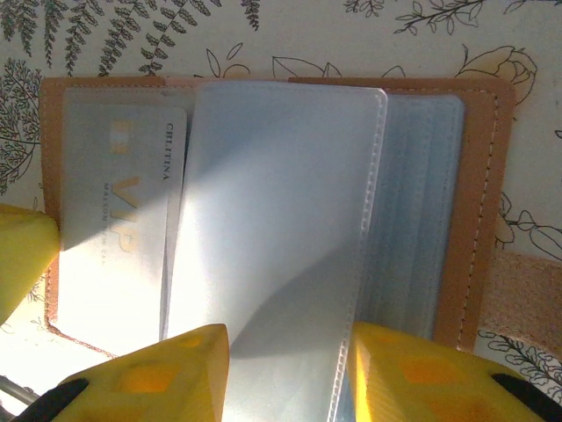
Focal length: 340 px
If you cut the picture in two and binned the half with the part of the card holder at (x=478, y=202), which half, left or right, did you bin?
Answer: Right.
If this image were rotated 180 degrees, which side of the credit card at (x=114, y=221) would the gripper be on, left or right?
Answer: Left.
